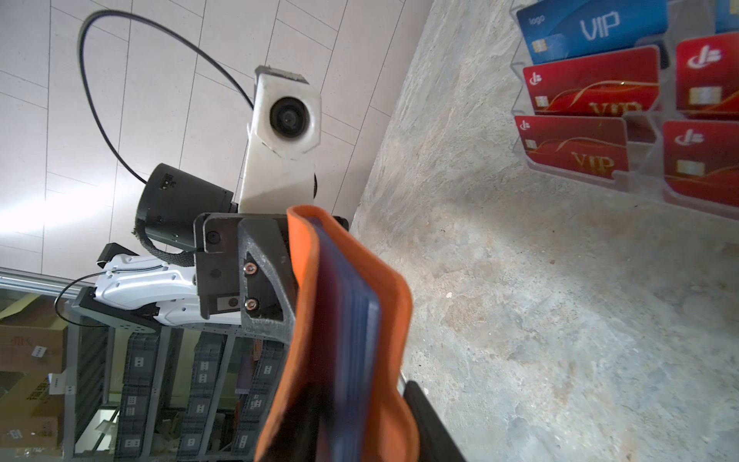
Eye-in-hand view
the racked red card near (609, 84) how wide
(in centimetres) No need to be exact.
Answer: 4 cm
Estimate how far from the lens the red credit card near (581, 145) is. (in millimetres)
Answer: 188 mm
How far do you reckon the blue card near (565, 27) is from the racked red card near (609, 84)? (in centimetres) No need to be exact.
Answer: 5 cm
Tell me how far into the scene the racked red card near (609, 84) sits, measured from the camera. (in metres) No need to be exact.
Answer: 0.16 m
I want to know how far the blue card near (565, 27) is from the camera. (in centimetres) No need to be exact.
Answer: 17 cm
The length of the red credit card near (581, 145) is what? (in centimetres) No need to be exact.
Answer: 8 cm
